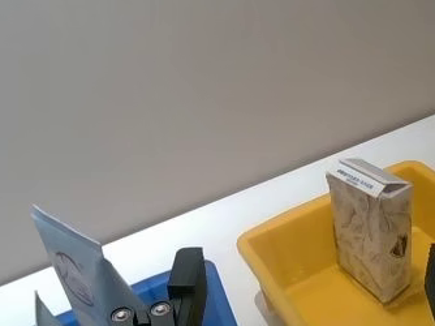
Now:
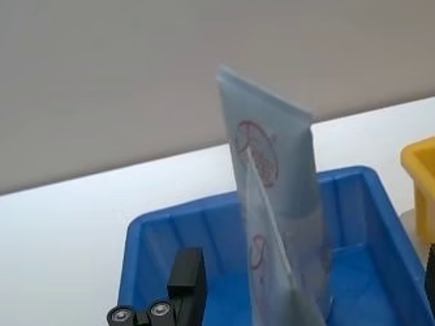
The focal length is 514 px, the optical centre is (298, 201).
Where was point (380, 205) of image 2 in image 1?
[217, 297]
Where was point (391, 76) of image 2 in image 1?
[245, 159]
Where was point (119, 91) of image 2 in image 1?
out of view
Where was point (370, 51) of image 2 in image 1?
[219, 141]
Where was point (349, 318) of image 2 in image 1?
out of view
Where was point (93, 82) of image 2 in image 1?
out of view
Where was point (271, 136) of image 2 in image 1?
[79, 264]
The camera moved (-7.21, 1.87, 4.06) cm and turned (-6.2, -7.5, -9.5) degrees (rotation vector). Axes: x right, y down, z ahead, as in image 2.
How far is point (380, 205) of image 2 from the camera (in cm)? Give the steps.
In image 1: (217, 297)
Lens distortion: small
Corrected for the turn = (217, 297) rotated by (6.2, 7.5, 9.5) degrees = (276, 231)
Disparity in x = 276 - 380 = -104 px
Pixels from centre = 276 - 298 = -22 px
Depth = (focal length * move right - pixels from centre * move ahead) / disparity = (514 * (-7.21) - (-22) * 4.06) / (-104) = (-3705.94 - (-89.32)) / (-104) = -3616.62 / (-104) = 34.8 cm
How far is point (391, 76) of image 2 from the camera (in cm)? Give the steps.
In image 1: (245, 159)
Lens distortion: small
Corrected for the turn = (245, 159) rotated by (6.2, 7.5, 9.5) degrees = (324, 100)
Disparity in x = 324 - 391 = -67 px
Pixels from centre = 324 - 298 = 26 px
Depth = (focal length * move right - pixels from centre * move ahead) / disparity = (514 * (-7.21) - 26 * 4.06) / (-67) = (-3705.94 - 105.56) / (-67) = -3811.5 / (-67) = 56.9 cm
